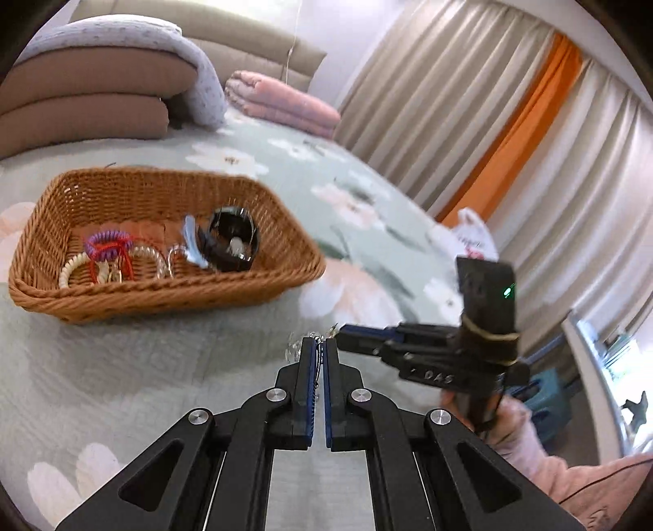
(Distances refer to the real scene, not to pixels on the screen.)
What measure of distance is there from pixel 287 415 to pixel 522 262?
1.777 m

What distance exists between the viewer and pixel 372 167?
1.820 meters

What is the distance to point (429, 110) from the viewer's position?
137.9 centimetres

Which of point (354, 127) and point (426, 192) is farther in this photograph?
point (354, 127)

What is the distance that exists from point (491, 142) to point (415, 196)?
2.303 feet

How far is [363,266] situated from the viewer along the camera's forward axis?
0.419m

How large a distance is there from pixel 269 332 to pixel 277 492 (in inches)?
5.84

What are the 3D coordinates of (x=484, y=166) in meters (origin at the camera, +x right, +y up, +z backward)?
(1.057, 0.739, -1.271)

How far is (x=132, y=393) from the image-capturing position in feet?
0.429

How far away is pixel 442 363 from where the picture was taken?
0.165 m

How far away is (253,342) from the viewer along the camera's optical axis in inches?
8.71

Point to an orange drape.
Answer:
(527, 122)

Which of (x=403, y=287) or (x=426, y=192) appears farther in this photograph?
(x=426, y=192)

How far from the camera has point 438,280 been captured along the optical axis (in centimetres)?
56.4

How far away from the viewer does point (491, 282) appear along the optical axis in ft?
0.513

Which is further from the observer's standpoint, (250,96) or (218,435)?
(250,96)

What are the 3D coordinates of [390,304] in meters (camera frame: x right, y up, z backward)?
(0.106, -0.038, -0.378)

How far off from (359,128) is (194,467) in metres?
2.246
